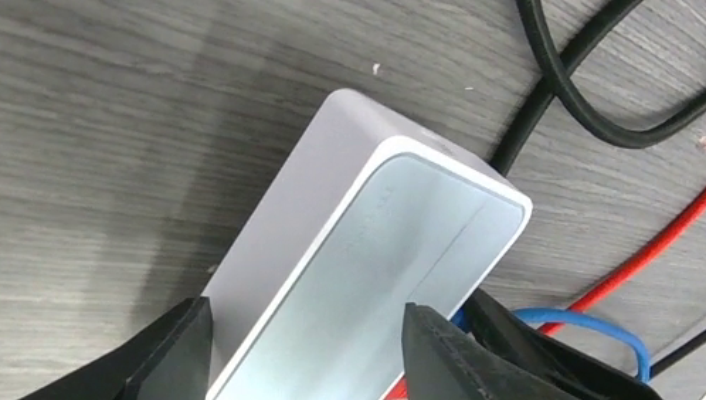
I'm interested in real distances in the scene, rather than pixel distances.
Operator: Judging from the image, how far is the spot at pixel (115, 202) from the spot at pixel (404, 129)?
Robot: It's about 0.073 m.
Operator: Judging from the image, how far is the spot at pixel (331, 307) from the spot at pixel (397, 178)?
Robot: It's about 0.037 m.
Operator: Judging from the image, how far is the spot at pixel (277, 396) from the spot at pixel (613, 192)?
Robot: It's about 0.180 m.
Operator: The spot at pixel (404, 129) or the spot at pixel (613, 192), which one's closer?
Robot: Pretty sure it's the spot at pixel (404, 129).
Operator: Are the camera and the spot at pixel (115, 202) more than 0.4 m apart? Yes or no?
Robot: No
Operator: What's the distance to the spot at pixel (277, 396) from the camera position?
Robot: Roughly 0.157 m from the viewpoint.
